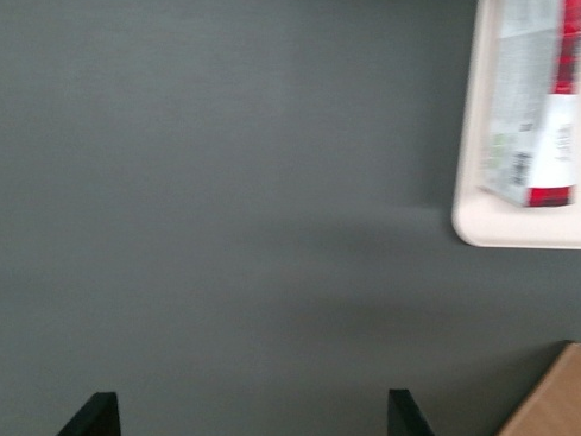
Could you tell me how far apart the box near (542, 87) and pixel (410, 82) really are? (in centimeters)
12.2 centimeters.
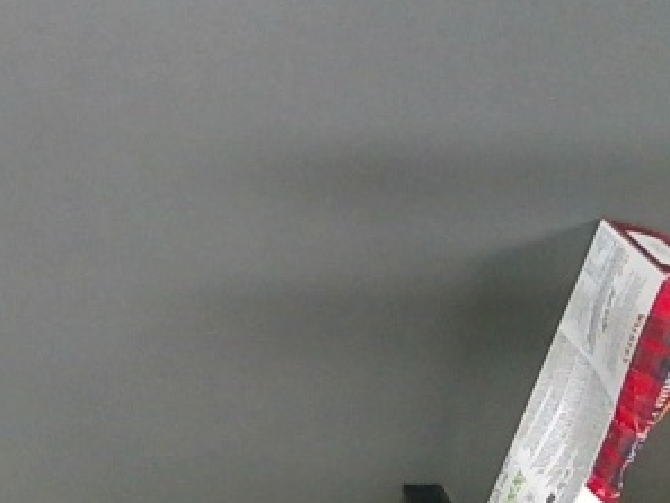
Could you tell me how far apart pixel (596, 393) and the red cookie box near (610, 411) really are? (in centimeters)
1.9 centimeters.
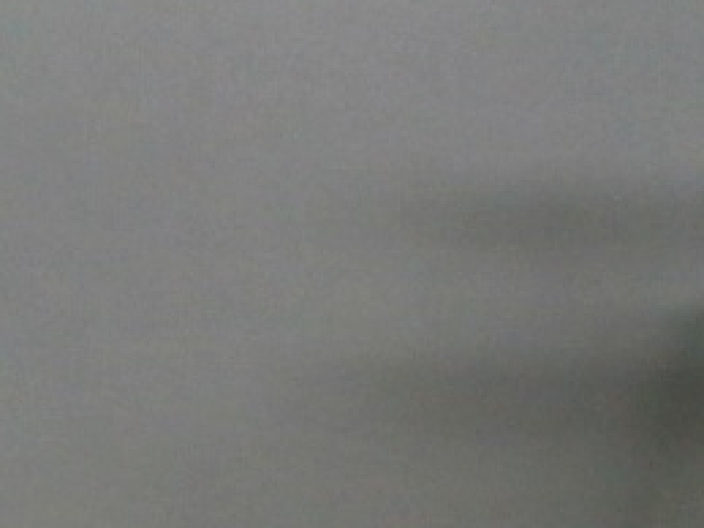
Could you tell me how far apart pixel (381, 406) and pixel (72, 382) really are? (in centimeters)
16.6 centimeters.
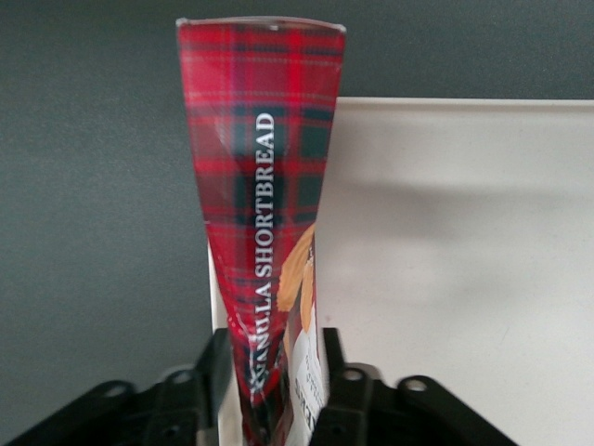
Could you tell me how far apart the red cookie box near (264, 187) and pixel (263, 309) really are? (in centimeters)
3.4 centimeters.
